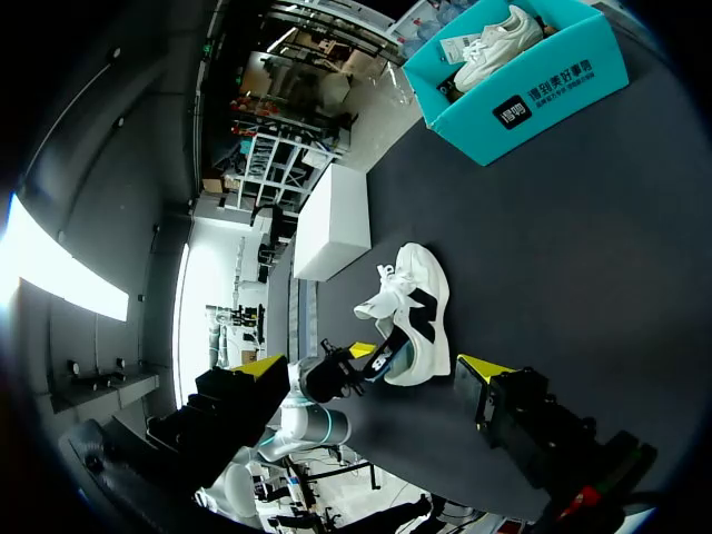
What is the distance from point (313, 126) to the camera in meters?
2.928

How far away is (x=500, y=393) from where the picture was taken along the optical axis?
65 millimetres

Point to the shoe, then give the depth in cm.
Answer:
(414,317), 39.9 cm

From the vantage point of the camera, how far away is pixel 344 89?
12.114ft

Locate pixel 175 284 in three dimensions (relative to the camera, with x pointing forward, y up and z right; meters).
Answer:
(3.388, -0.205, -3.894)

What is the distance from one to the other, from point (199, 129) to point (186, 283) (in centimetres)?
293.2

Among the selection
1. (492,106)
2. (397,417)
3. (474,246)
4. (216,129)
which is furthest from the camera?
(216,129)

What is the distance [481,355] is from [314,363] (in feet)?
1.102

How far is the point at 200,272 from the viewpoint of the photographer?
3761mm

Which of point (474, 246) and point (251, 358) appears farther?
point (251, 358)

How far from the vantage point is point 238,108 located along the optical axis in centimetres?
220.4

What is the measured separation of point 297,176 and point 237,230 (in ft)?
5.578

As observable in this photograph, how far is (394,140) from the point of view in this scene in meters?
2.141

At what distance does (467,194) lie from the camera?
0.424 metres

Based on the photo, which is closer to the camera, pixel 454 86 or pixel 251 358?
pixel 454 86

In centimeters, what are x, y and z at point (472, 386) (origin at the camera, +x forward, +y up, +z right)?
(8.5, -4.8, 4.2)

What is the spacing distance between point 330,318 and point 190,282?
173.40 inches

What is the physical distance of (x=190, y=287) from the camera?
3600 mm
